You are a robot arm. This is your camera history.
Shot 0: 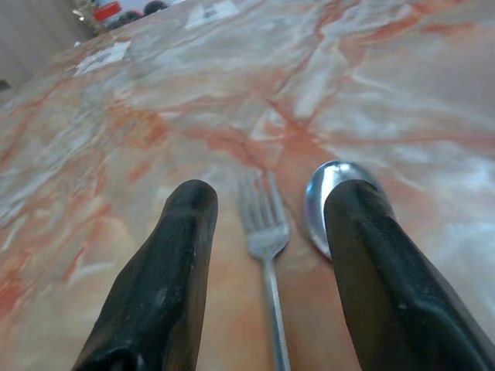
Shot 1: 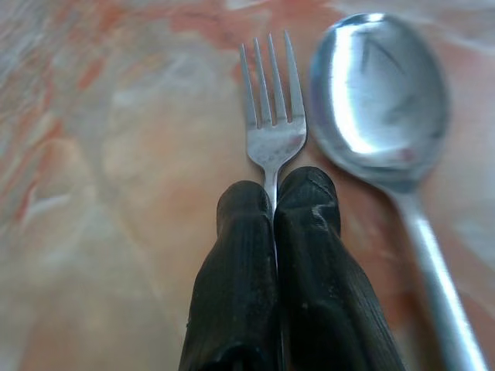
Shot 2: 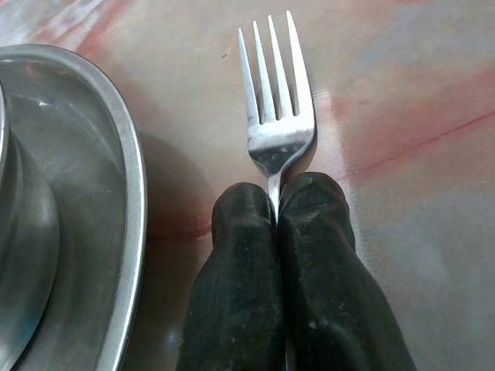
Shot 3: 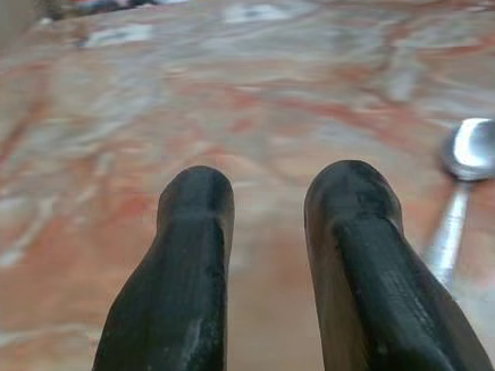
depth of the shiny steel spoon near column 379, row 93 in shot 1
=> The picture puts the shiny steel spoon near column 379, row 93 in shot 1 at a depth of 9.6 cm.
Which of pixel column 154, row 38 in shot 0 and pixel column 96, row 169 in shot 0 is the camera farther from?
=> Measured from the camera, the farther of pixel column 154, row 38 in shot 0 and pixel column 96, row 169 in shot 0 is pixel column 154, row 38 in shot 0.
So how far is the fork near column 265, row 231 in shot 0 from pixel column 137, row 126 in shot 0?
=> The distance of the fork near column 265, row 231 in shot 0 from pixel column 137, row 126 in shot 0 is about 21.0 cm.
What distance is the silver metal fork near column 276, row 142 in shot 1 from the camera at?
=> The distance from the camera to the silver metal fork near column 276, row 142 in shot 1 is 11.7 cm.
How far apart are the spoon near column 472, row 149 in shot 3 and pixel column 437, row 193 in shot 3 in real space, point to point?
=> As the crow flies, the spoon near column 472, row 149 in shot 3 to pixel column 437, row 193 in shot 3 is 4.0 cm.
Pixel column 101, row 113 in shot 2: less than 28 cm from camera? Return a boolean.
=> true
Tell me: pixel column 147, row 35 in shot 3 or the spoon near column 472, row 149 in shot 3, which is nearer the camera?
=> In the depth comparison of pixel column 147, row 35 in shot 3 and the spoon near column 472, row 149 in shot 3, the closer one is the spoon near column 472, row 149 in shot 3.
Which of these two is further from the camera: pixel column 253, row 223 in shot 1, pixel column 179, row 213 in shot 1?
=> Comparing pixel column 253, row 223 in shot 1 with pixel column 179, row 213 in shot 1, the object at greater depth is pixel column 179, row 213 in shot 1.
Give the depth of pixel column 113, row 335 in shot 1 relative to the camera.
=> In camera coordinates, pixel column 113, row 335 in shot 1 has a depth of 11.4 cm.
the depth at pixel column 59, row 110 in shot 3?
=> The depth of pixel column 59, row 110 in shot 3 is 47.5 cm.
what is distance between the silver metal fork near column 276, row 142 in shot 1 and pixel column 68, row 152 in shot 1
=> In the real scene, the silver metal fork near column 276, row 142 in shot 1 and pixel column 68, row 152 in shot 1 are separated by 12.4 cm, point to point.
